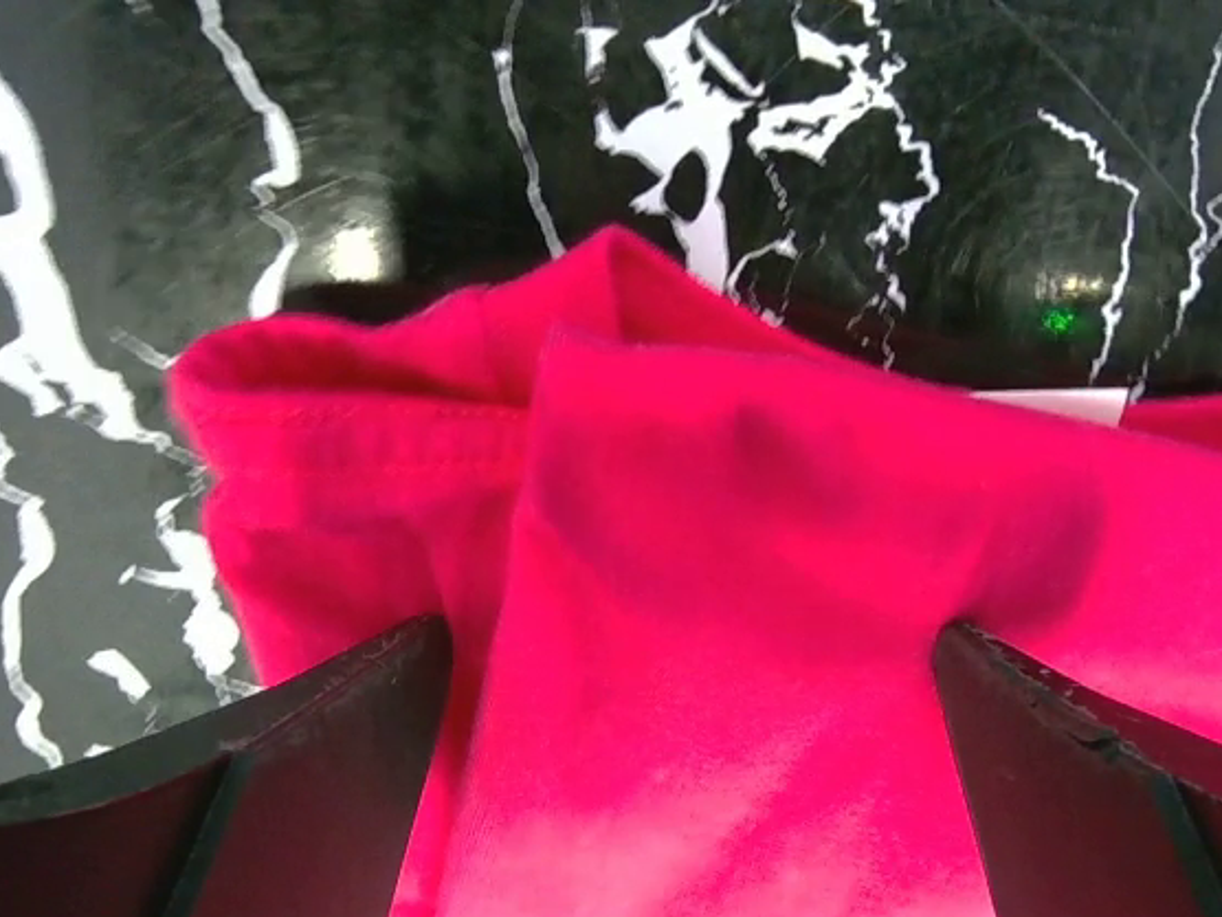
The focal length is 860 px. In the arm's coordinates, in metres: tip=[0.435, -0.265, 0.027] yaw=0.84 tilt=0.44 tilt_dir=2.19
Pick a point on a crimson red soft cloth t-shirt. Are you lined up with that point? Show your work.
Crimson red soft cloth t-shirt: at (695, 537)
Spot straight below the gripper: (691, 646)
Offset right in the image ≈ 0.000 m
Offset up in the image ≈ 0.025 m
Image right, in the arm's axes = (cos(yaw), sin(yaw)) = (cos(0.84), sin(0.84)) = (0.667, 0.745)
Image up, in the arm's axes = (-sin(yaw), cos(yaw)) = (-0.745, 0.667)
Move = offset right * image right + offset up * image up = 0.000 * (0.667, 0.745) + 0.025 * (-0.745, 0.667) = (-0.019, 0.017) m
Goal = tip + move = (0.435, -0.265) + (-0.019, 0.017) = (0.416, -0.248) m
Length of the move = sqrt((-0.019)^2 + 0.017^2) = 0.025 m
Lined up (within 0.02 m)? 0.025 >= 0.02, so no
